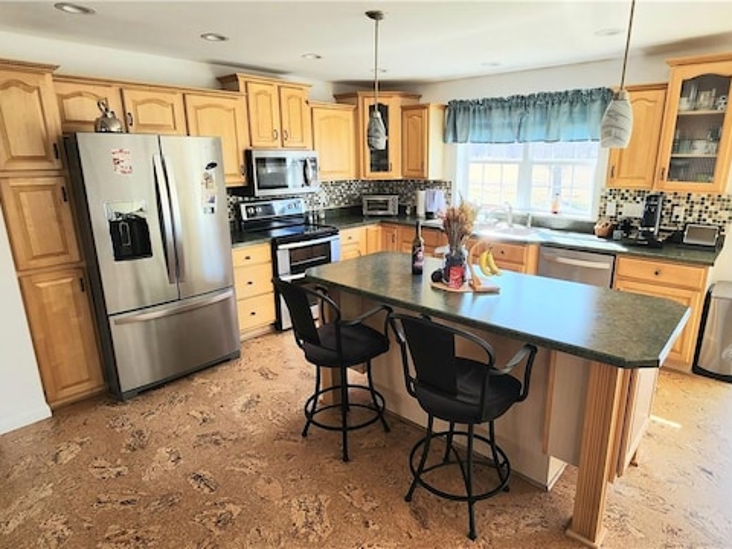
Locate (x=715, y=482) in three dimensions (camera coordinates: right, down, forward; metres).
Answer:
(1.77, 1.05, 2.16)

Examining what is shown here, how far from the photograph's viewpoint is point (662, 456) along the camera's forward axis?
2368mm

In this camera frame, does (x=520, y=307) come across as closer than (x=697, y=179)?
Yes

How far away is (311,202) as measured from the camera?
501 centimetres

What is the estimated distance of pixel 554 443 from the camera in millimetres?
1947

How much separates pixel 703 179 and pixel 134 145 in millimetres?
4045

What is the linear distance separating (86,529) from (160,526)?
0.33 metres

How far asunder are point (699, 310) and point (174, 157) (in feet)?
12.8

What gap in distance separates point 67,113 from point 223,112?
1.16 meters

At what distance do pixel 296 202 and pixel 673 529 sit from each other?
3.98 m

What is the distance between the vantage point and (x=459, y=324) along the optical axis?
2.02m

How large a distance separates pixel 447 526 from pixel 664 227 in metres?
3.09

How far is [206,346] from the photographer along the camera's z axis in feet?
11.5

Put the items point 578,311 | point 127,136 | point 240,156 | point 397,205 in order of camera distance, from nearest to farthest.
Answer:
point 578,311, point 127,136, point 240,156, point 397,205

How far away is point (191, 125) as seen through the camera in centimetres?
366

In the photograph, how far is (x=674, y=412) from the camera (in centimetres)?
279

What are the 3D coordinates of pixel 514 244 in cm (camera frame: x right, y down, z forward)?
(134, -27, 392)

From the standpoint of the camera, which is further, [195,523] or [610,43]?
[610,43]

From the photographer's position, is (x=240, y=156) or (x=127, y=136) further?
(x=240, y=156)

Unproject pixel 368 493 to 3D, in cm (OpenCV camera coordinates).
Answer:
(2, 108, 220)

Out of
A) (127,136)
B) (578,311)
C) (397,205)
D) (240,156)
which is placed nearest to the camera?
(578,311)

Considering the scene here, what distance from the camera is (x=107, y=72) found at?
11.4ft

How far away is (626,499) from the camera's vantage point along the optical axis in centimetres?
208
